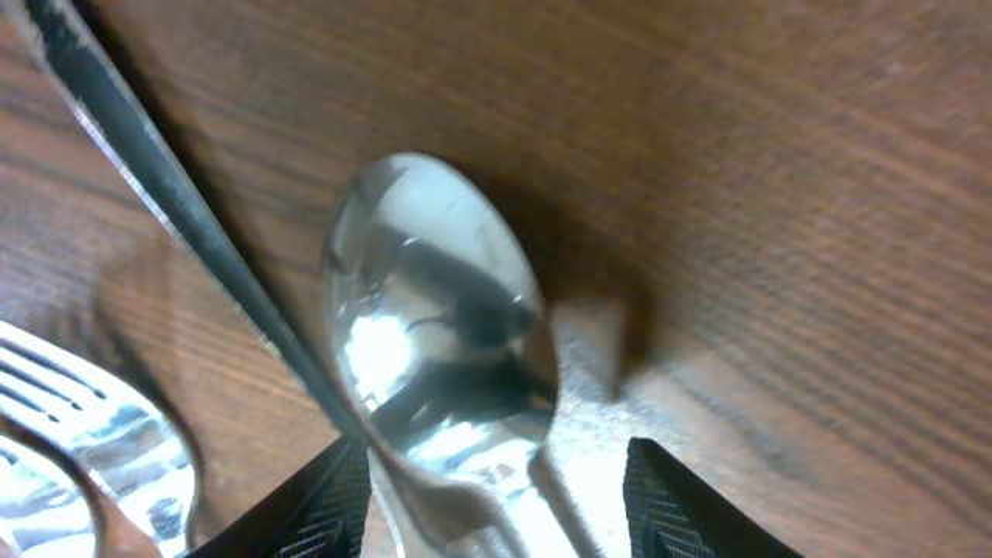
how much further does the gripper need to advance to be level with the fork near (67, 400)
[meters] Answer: 0.018 m
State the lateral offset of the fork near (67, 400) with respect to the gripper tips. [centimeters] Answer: 9.6 cm left
